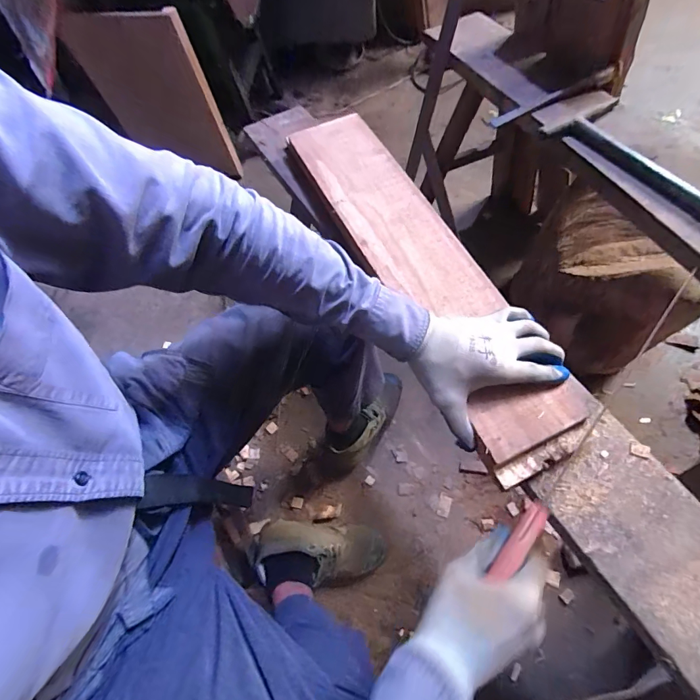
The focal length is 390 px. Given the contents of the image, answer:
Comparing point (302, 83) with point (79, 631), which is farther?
point (302, 83)

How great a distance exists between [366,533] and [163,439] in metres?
0.492

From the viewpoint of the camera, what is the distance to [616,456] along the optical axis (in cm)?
41.9

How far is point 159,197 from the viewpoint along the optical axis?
294mm

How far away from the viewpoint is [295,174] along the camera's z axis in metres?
0.679

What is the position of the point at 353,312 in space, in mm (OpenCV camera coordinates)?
(4, -38, 390)

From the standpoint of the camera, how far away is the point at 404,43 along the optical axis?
1.588 meters

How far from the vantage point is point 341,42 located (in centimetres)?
148.6

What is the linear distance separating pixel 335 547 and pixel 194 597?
336 mm

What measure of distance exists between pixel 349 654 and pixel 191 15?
4.779 feet

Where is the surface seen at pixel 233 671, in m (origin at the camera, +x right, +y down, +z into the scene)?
(-0.117, 0.323, 0.392)

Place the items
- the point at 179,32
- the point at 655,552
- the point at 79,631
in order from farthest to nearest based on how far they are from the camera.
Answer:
the point at 179,32 → the point at 655,552 → the point at 79,631

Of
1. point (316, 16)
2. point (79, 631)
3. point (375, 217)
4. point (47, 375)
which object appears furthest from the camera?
point (316, 16)

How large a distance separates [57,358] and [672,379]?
1201mm

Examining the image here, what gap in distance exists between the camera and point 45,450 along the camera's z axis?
0.817ft

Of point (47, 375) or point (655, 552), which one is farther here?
point (655, 552)

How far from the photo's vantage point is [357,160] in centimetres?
63.9

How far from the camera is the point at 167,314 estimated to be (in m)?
1.141

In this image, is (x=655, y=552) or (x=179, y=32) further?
(x=179, y=32)

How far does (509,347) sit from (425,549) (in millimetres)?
573

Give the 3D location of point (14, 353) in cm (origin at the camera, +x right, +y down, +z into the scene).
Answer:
(-19.0, 0.2, 22.1)

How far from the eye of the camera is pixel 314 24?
148.5 cm

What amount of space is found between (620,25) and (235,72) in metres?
1.032
